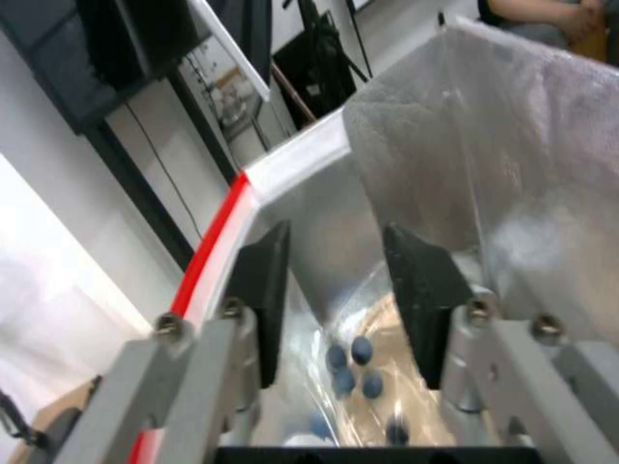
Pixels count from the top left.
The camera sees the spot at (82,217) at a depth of 74.4 centimeters.
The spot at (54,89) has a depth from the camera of 59.7 centimeters.
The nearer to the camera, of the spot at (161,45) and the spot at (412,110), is the spot at (412,110).
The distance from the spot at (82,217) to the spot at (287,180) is 69.4 centimeters.
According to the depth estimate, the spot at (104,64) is 70.0 centimeters from the camera.
